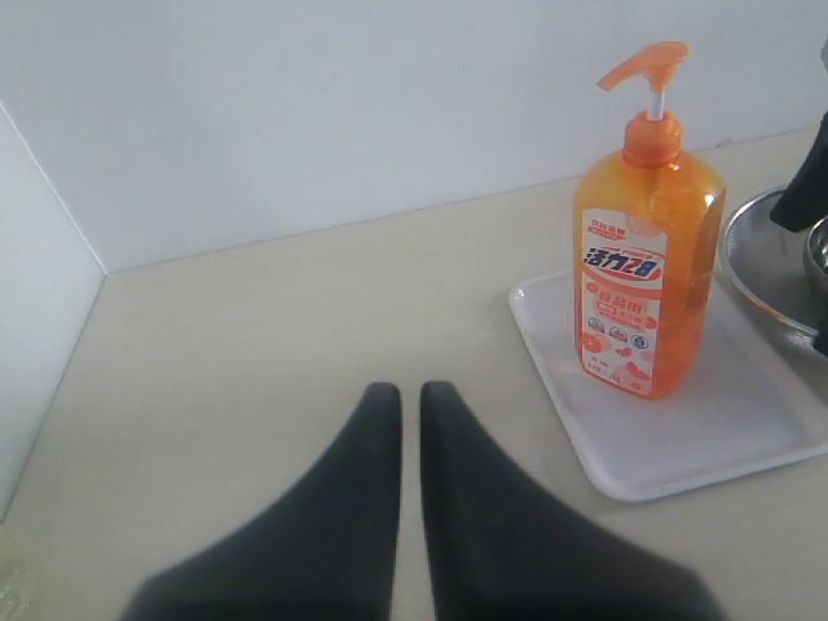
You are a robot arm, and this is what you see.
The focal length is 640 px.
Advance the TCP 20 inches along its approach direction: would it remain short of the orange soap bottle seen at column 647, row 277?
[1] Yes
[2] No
2
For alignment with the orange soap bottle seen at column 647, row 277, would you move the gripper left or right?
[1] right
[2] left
1
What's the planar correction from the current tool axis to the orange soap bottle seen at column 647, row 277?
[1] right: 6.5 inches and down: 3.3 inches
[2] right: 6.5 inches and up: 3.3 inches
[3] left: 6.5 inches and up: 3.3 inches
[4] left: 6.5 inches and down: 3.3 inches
1
